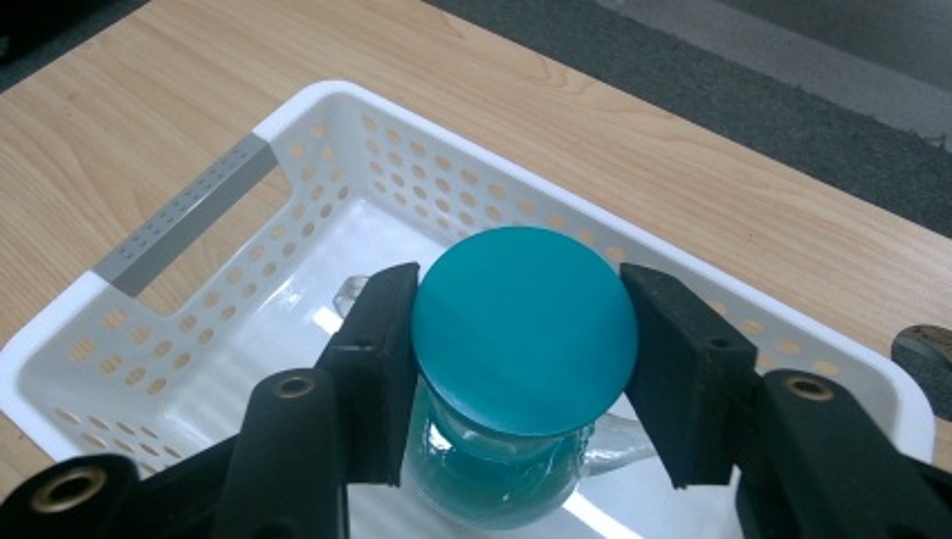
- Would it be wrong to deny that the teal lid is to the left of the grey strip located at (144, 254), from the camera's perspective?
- no
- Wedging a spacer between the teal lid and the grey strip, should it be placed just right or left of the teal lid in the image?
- left
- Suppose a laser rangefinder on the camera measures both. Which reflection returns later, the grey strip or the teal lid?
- the grey strip
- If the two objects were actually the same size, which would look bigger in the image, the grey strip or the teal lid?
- the teal lid
